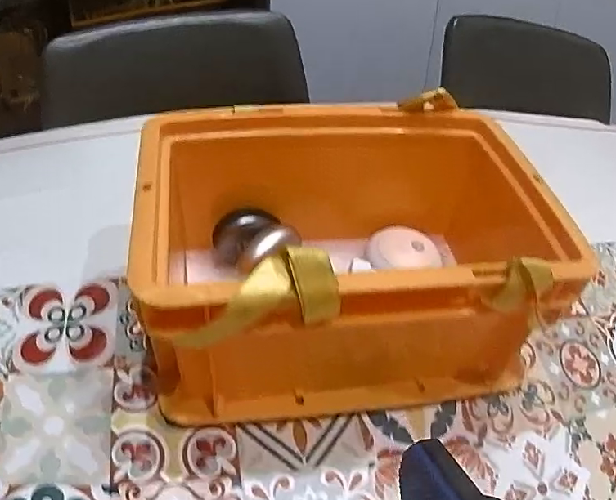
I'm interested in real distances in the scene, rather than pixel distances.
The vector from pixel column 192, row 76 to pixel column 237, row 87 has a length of 6.6 centimetres.
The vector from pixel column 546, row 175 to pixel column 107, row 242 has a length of 57.3 centimetres.
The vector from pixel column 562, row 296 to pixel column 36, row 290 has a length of 43.9 centimetres.
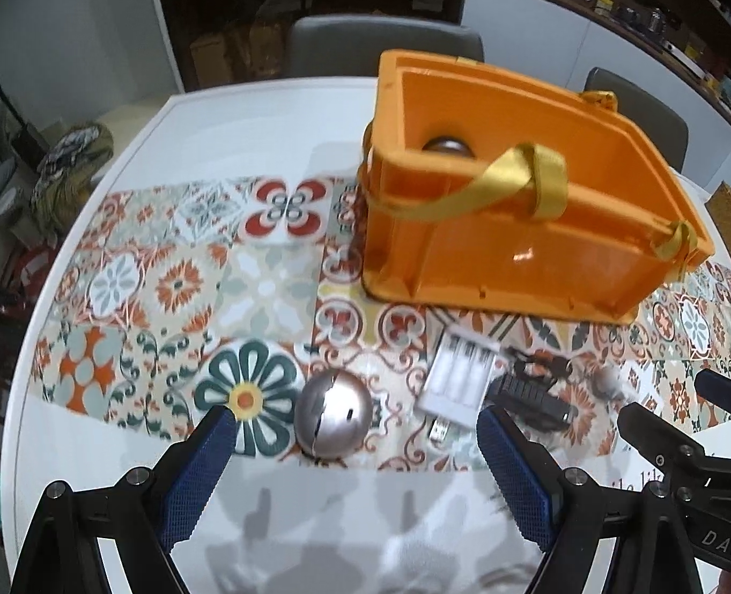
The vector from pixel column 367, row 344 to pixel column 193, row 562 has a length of 23.1 centimetres.
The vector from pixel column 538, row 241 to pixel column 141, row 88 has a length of 167.7 centimetres.
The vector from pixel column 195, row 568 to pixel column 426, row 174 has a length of 31.2 centimetres.
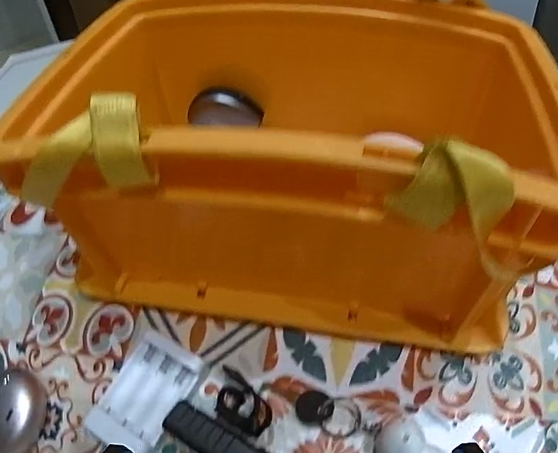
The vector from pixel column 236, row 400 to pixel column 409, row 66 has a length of 25.6 centimetres.
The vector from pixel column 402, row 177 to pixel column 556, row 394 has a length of 20.1 centimetres.
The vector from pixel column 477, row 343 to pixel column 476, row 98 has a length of 18.2 centimetres.
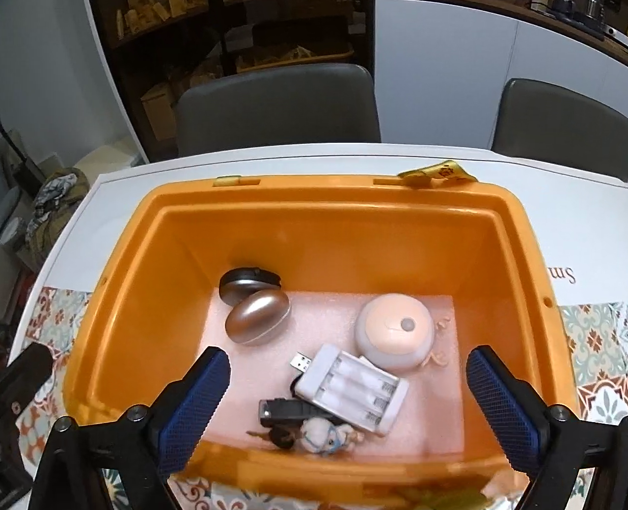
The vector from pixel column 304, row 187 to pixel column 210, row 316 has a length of 18.3 centimetres.
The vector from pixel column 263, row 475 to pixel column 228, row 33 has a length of 168.7 centimetres.
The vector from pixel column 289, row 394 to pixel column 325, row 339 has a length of 6.2 centimetres.
